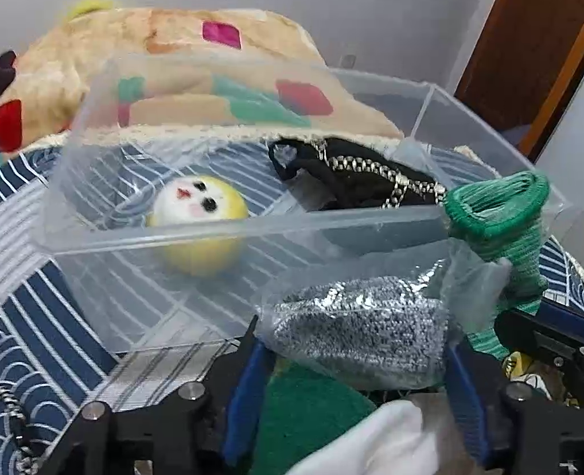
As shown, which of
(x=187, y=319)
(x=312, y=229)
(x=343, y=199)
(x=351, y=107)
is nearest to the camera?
(x=312, y=229)

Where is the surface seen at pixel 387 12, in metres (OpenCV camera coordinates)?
(0.447, -1.178, 1.527)

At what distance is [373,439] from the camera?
0.086 m

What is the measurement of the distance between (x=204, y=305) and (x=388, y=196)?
112 millimetres

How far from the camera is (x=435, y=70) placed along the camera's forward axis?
194.2cm

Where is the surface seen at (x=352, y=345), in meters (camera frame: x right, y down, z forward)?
(0.017, 0.031, 0.098)

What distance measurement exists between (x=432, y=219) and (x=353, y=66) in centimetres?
187.0

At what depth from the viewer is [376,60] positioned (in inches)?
68.68

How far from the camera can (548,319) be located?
5.30 inches

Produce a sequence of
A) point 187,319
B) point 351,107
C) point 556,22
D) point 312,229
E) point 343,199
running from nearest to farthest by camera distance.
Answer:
1. point 312,229
2. point 187,319
3. point 343,199
4. point 351,107
5. point 556,22

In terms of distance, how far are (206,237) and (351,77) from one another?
19.7 centimetres

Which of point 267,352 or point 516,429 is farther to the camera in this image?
point 267,352

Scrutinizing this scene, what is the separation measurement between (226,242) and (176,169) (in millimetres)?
150

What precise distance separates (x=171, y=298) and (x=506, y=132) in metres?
1.864

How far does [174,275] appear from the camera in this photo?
10.7 cm

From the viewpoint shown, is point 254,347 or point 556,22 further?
point 556,22

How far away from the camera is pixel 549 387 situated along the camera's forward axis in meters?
0.117

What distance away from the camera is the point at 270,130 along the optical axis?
0.288 meters

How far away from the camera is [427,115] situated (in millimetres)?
270

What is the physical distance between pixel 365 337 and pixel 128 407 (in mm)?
101

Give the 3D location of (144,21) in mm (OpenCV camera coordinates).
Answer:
(-317, -421, 570)

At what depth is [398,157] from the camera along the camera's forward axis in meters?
0.299

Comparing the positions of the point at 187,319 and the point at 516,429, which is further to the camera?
the point at 187,319
